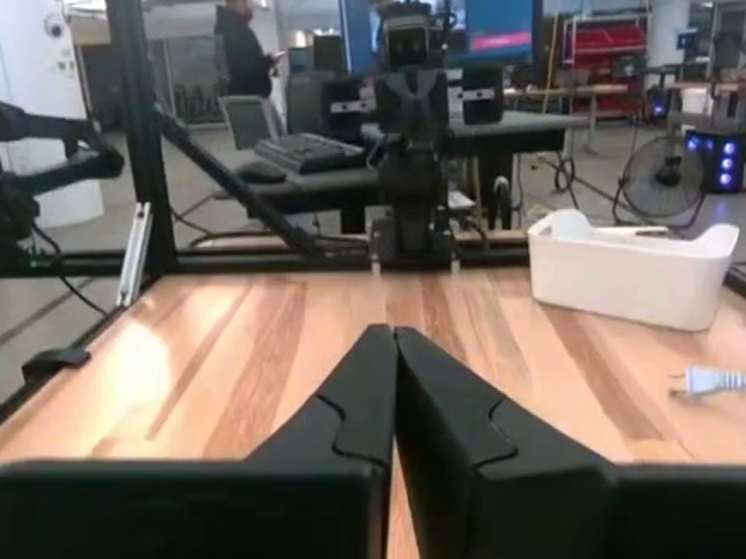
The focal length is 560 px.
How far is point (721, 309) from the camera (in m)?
0.60
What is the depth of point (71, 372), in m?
0.55
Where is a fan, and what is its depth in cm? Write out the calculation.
Location: (666, 170)
Edge pixels: (626, 164), (701, 202)
Apparent size = sqrt((701 - 626)^2 + (202 - 164)^2) = 84 px
Real size: about 54.2 cm
Depth = focal length * real size / apparent size = 560 * 54.2 / 84 = 361.3 cm
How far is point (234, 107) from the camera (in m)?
3.36
